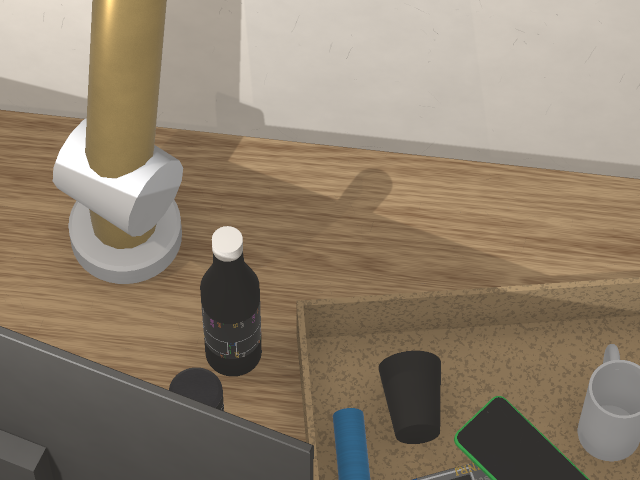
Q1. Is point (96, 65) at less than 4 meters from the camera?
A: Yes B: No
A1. A

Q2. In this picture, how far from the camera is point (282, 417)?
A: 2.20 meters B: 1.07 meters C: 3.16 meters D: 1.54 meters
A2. A

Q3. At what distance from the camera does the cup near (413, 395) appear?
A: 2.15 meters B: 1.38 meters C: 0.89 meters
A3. A

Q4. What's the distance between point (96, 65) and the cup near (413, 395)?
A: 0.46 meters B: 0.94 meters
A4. A

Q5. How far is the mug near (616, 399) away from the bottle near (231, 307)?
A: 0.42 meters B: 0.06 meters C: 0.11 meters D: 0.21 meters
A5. A

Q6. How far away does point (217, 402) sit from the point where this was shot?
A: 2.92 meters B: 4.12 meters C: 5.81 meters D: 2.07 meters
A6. D

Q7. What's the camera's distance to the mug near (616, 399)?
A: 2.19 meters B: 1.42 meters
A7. A

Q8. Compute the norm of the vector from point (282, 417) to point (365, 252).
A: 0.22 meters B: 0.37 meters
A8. A

